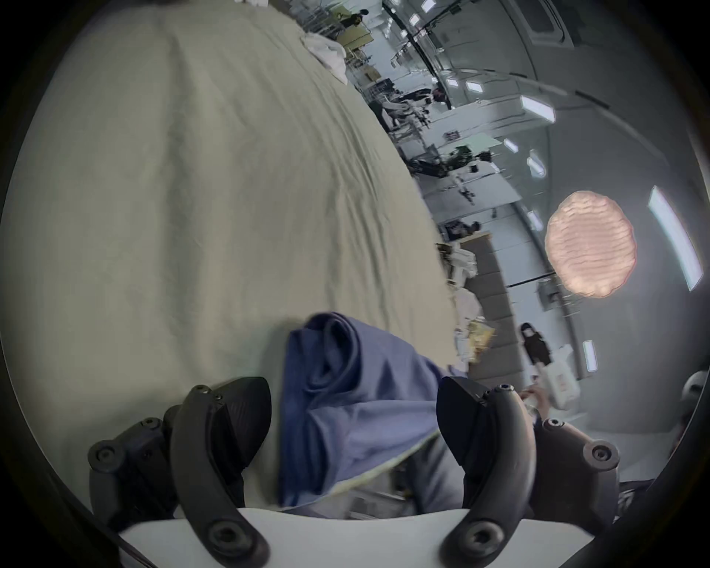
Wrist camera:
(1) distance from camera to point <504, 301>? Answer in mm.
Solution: 1064 mm
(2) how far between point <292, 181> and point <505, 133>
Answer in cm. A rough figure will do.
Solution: 688 cm
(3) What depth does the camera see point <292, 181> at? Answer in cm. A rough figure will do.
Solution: 18 cm
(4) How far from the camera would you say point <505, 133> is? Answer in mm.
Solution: 3776 mm
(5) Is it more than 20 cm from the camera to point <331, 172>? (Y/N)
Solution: Y
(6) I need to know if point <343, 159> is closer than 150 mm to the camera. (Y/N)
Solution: N
